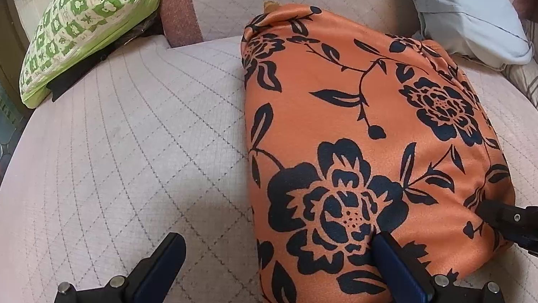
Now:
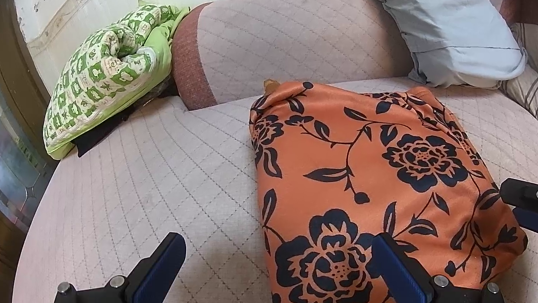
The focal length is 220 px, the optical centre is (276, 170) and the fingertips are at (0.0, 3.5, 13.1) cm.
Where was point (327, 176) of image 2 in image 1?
[337, 99]
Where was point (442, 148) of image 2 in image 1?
[459, 102]
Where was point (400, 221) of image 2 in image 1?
[418, 167]
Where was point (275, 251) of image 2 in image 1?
[268, 182]
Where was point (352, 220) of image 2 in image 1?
[365, 157]
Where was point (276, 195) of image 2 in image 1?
[272, 110]
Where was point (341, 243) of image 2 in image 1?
[354, 183]
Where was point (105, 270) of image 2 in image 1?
[62, 216]
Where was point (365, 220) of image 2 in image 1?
[379, 160]
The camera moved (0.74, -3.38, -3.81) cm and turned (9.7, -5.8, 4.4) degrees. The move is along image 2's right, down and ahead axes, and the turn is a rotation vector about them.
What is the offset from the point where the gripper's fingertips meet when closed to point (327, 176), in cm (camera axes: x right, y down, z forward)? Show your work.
Match in image 1: (337, 99)
Lens distortion: too large to triangulate
Depth by eye ≈ 16.7 cm
Right of the camera = (x - centre x) × depth / focal length = (327 - 276) × 16.7 / 220 = 3.9 cm
Down from the camera = (y - centre y) × depth / focal length = (176 - 170) × 16.7 / 220 = 0.5 cm
Offset = (right, down, depth) - fingertips = (3.9, 0.5, 16.7) - (0.0, 3.5, 13.1) = (3.9, -3.0, 3.6) cm
Is that point where the fingertips would close? no
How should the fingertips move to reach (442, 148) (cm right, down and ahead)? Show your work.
Match in image 1: (459, 102)
Lens distortion: too large to triangulate
Depth by eye ≈ 16.1 cm
Right of the camera ≈ 15.4 cm
Down from the camera ≈ -2.1 cm
Offset = (right, down, depth) - fingertips = (15.4, -2.1, 16.1) - (0.0, 3.5, 13.1) = (15.4, -5.6, 3.0) cm
Is that point where the fingertips would close? no
